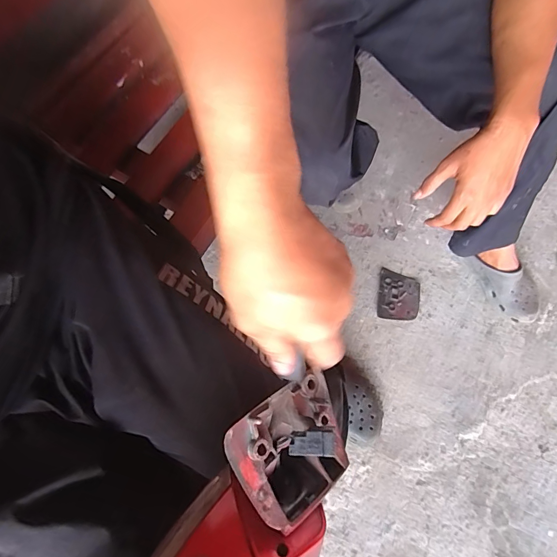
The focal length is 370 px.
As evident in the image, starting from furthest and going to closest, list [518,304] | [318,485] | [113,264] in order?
1. [518,304]
2. [113,264]
3. [318,485]

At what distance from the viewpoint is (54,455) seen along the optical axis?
0.338m

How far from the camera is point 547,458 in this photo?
33.33 inches

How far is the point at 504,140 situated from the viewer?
47.6 cm

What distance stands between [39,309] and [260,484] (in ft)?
0.791

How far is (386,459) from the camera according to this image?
83.9cm

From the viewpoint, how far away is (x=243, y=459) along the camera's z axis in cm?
26.5

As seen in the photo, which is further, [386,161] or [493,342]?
[386,161]

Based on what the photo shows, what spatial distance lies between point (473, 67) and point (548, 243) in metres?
0.648

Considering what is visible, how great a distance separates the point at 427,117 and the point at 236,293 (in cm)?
109.2

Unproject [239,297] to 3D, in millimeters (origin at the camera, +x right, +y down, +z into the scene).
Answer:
(-24, 12, 229)

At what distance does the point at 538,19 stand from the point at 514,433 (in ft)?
2.701

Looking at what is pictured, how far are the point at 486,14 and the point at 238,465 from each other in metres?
0.662

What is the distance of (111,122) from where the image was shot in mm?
642

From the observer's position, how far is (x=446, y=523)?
0.802 m

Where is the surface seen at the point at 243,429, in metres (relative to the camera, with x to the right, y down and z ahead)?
(-0.025, 0.108, 0.268)

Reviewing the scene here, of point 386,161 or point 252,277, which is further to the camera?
point 386,161

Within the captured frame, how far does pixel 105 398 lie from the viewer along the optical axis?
0.352 meters

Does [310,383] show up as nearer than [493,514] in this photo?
Yes

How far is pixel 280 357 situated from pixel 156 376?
0.492 feet

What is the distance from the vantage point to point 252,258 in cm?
21.9

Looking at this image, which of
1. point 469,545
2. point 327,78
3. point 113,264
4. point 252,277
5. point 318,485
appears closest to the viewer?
point 252,277

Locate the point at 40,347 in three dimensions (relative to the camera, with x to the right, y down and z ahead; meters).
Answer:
(-0.217, 0.063, 0.345)
